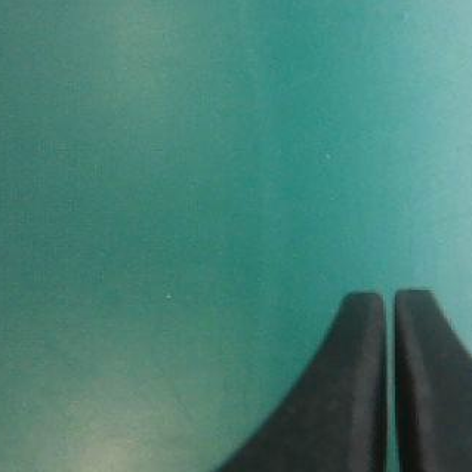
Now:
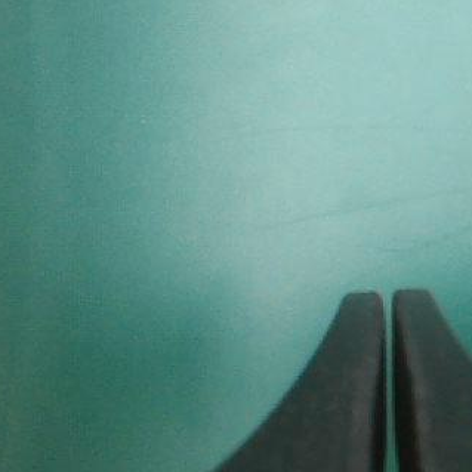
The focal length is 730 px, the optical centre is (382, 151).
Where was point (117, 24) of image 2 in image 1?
[307, 89]
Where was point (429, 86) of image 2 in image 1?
out of view
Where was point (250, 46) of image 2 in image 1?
[401, 93]
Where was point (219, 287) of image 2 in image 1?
[388, 274]
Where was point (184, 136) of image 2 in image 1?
[356, 164]
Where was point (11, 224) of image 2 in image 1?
[246, 233]
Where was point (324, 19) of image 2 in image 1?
[457, 66]
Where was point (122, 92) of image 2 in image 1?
[312, 136]
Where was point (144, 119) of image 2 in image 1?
[328, 154]
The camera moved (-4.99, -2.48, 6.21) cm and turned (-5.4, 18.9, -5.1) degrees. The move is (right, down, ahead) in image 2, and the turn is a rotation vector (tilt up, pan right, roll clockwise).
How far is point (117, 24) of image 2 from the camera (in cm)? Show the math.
Same point in image 1: (307, 89)
Lens distortion: small
Without the rotation = (307, 89) rotated by (5.4, -18.9, 5.1) degrees = (52, -10)
Disparity in x = 52 - 117 = -65 px
Pixels from centre = 52 - 382 = -330 px
Depth = (focal length * move right - pixels from centre * move ahead) / disparity = (730 * (-4.99) - (-330) * 6.21) / (-65) = (-3642.7 - (-2049.3)) / (-65) = -1593.4 / (-65) = 24.5 cm
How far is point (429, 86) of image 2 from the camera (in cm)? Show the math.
Same point in image 1: out of view, so can't triangulate
Depth by eye: about 27.1 cm
